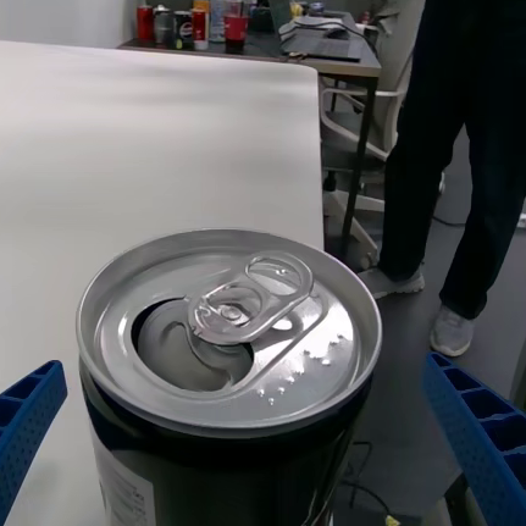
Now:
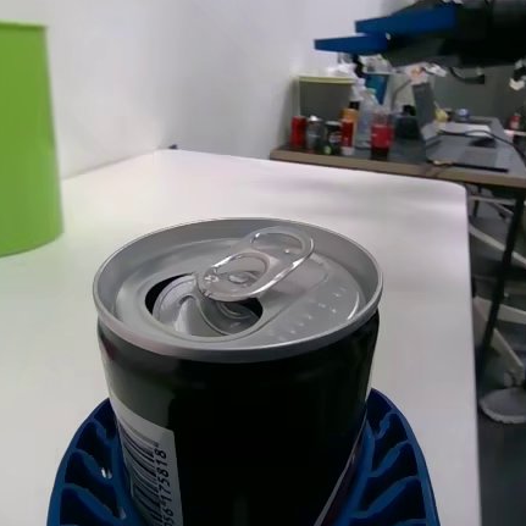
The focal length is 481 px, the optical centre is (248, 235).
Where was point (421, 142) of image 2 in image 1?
[277, 35]
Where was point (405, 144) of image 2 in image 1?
[261, 37]
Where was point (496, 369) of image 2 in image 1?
[355, 254]
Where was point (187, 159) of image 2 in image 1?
[0, 49]
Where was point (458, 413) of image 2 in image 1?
hidden
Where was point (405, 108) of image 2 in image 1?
out of view
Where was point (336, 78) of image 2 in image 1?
out of view
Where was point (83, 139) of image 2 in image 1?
out of view
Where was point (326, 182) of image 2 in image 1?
[170, 69]
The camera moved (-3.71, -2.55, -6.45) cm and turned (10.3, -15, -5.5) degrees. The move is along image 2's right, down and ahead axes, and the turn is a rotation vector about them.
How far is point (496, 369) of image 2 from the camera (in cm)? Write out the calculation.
In image 1: (355, 254)
Lens distortion: small
Without the rotation = (355, 254) rotated by (-10.3, 15, 5.5) degrees = (497, 367)
Disparity in y = 367 - 369 = -2 px, too small to triangulate
Estimated depth ≈ 167.0 cm
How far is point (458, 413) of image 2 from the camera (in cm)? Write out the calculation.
In image 1: hidden, so can't triangulate
Estimated depth ≈ 29.0 cm
